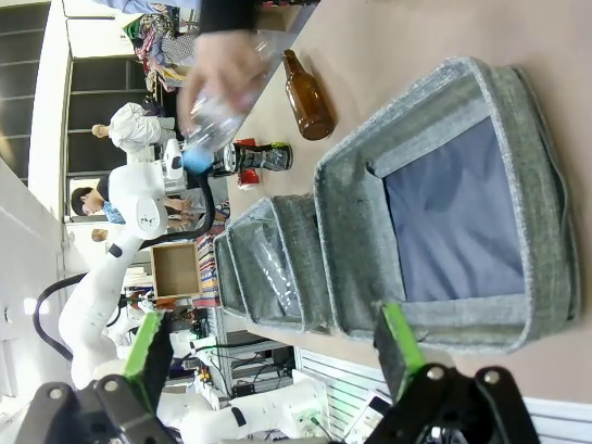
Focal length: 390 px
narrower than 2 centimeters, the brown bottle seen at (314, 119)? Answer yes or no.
no

